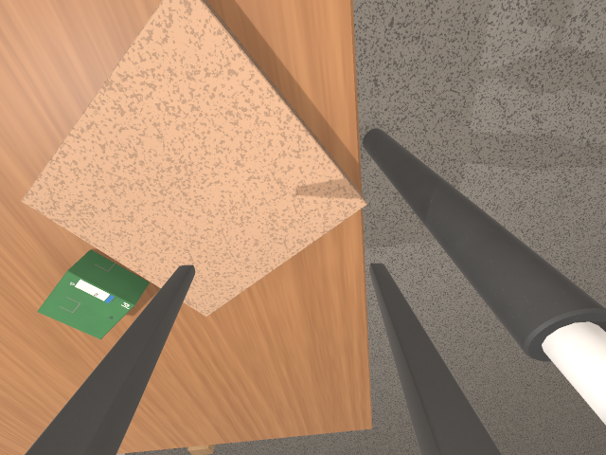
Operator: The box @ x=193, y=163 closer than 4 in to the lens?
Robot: no
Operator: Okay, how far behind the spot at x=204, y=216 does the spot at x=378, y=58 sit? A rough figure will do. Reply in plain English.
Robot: The additional distance from the camera to the spot at x=378, y=58, beyond the spot at x=204, y=216, is 26 in.
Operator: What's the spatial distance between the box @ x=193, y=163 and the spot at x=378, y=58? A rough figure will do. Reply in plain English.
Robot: The Euclidean distance from the box @ x=193, y=163 to the spot at x=378, y=58 measures 35 in.
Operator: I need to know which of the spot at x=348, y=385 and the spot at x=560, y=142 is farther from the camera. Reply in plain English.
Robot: Between the spot at x=348, y=385 and the spot at x=560, y=142, the greater distance from the camera belongs to the spot at x=560, y=142.
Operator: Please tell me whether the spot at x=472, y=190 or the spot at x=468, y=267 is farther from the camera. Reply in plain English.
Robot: Given the spot at x=472, y=190 and the spot at x=468, y=267, the farther one from the lens is the spot at x=472, y=190.
